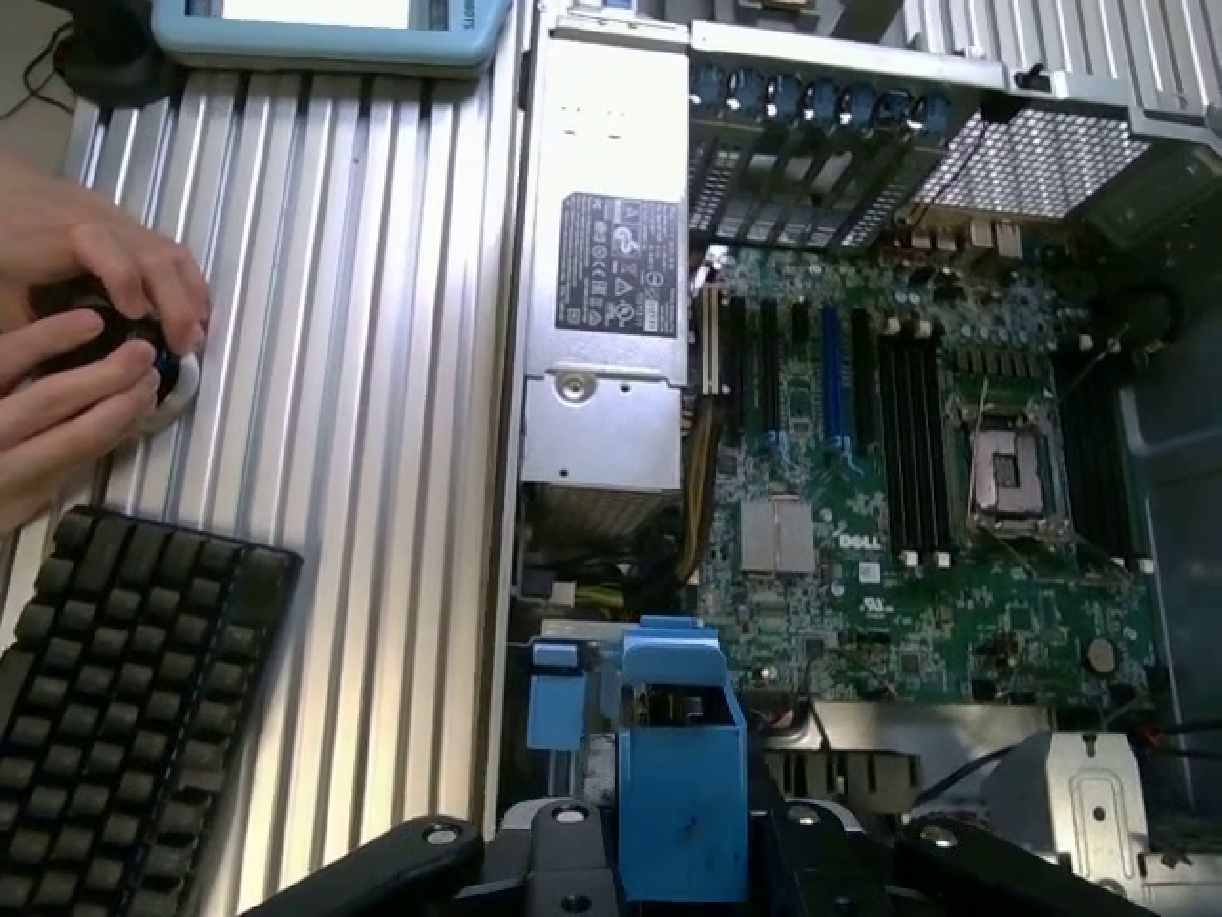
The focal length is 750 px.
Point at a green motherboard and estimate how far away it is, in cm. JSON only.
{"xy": [1007, 606], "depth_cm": 45.2}
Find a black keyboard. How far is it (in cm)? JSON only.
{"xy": [134, 663], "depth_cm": 37.4}
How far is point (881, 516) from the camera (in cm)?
45.6
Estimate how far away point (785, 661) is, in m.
0.43
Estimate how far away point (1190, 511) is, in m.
0.45
